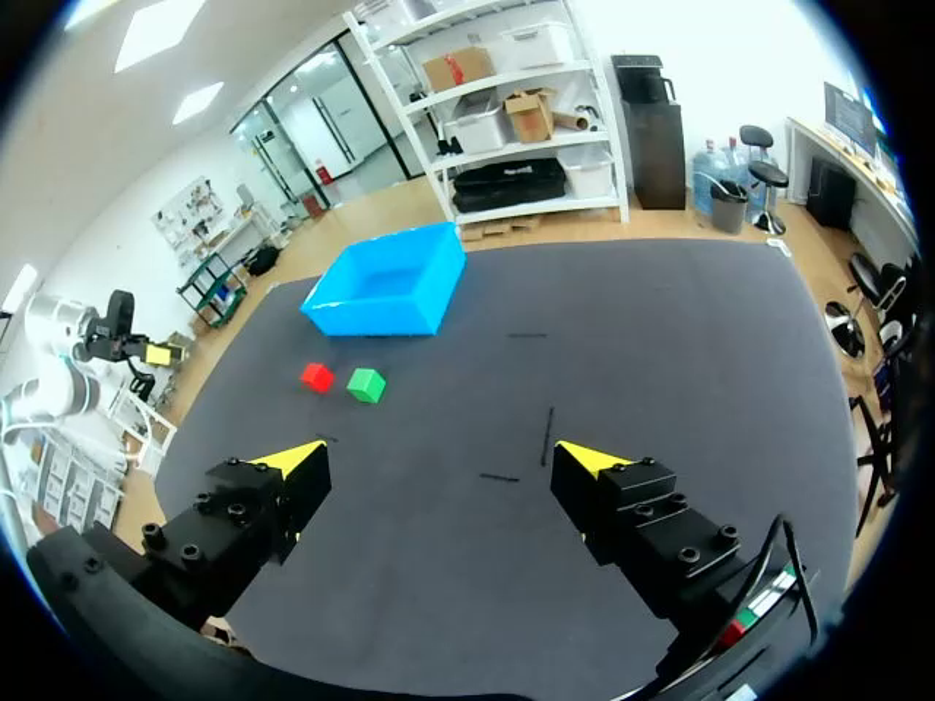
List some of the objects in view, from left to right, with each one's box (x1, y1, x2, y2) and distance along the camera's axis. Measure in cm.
1. black bag: [245, 244, 280, 276]; 340.2 cm
2. blue plastic bin: [301, 222, 466, 336]; 51.3 cm
3. red cube: [301, 364, 335, 393]; 40.3 cm
4. green cube: [346, 368, 386, 403]; 35.2 cm
5. white metal shelf: [431, 129, 609, 172]; 127.2 cm
6. black bag: [453, 158, 565, 213]; 172.5 cm
7. white metal shelf: [456, 193, 619, 225]; 161.2 cm
8. cardboard box: [504, 89, 554, 143]; 122.0 cm
9. clear plastic storage box: [557, 145, 614, 199]; 141.3 cm

